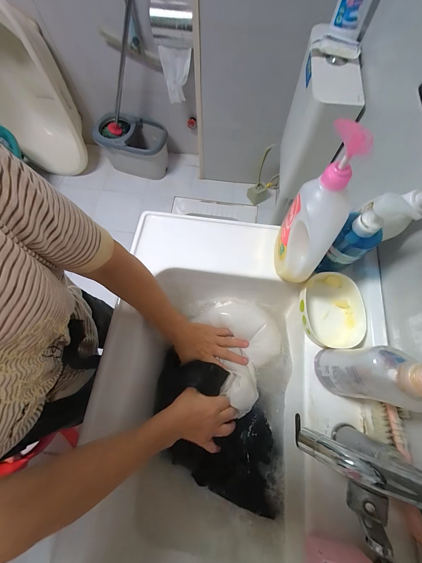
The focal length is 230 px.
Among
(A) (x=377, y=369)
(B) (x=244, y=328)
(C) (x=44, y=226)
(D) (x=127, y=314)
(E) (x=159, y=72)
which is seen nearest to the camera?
(C) (x=44, y=226)

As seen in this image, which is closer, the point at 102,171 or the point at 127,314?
the point at 127,314

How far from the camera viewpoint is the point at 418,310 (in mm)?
413

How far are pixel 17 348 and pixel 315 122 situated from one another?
2.777ft

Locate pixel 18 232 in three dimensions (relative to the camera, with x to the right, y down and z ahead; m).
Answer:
(-0.179, -0.045, 0.214)

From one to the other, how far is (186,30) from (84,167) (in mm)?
1100

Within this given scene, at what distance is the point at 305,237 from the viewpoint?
0.364 meters

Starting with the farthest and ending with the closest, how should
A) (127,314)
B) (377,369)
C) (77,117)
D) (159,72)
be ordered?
(77,117) > (159,72) > (127,314) > (377,369)

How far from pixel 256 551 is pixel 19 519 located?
0.410 meters

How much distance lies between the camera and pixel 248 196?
155.3cm

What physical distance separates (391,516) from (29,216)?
588 mm

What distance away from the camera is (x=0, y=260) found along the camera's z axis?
19.3 cm

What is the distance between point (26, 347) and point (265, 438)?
1.482ft

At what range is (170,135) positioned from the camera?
164.4 centimetres

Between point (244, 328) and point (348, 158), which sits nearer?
point (348, 158)

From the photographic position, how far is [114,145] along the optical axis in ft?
4.933

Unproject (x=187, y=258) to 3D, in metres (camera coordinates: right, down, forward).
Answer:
(-0.060, -0.058, 0.582)

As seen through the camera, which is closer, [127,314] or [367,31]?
[127,314]

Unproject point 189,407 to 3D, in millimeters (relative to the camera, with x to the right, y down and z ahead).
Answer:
(-37, 218, 399)

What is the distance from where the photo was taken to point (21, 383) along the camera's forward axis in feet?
0.763

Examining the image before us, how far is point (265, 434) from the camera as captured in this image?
46.8 centimetres

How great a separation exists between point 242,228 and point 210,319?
0.702 ft

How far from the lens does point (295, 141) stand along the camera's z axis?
0.791 meters
